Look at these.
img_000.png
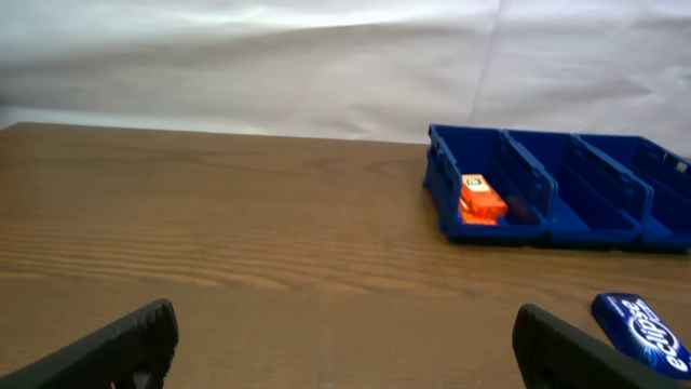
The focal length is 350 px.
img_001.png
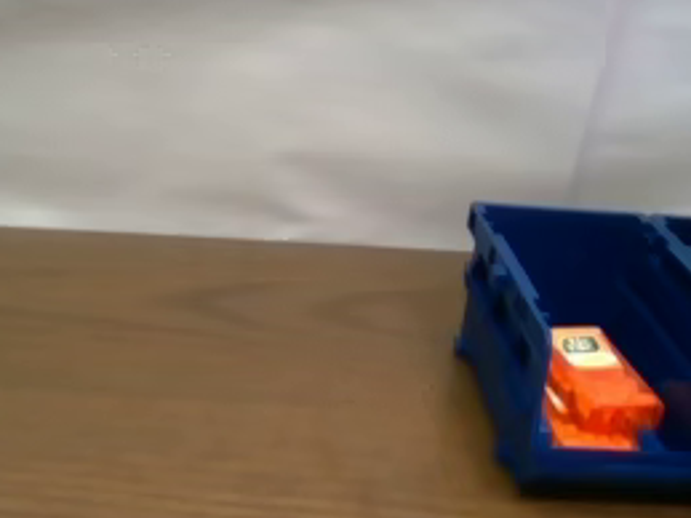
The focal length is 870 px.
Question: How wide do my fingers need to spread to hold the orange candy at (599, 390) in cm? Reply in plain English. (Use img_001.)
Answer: Somewhere near 4.6 cm.

